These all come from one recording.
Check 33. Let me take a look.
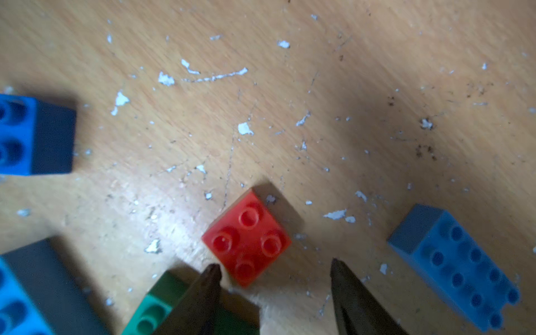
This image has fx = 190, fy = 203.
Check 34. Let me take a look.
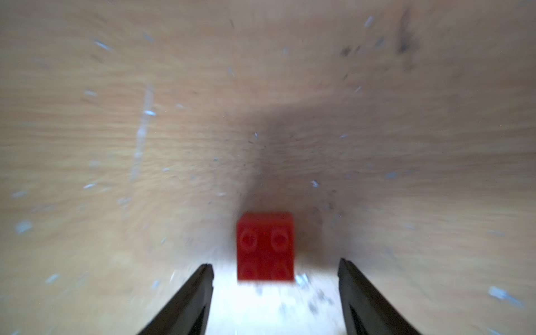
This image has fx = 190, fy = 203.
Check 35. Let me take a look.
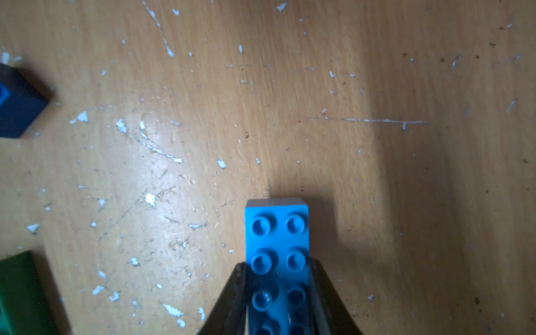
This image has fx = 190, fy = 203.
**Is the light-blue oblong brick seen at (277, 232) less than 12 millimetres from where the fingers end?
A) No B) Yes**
A) No

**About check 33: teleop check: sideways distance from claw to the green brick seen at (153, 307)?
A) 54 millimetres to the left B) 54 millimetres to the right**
A) 54 millimetres to the left

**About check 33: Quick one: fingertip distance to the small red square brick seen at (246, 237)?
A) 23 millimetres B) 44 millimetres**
A) 23 millimetres

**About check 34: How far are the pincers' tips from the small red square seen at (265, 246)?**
12 millimetres

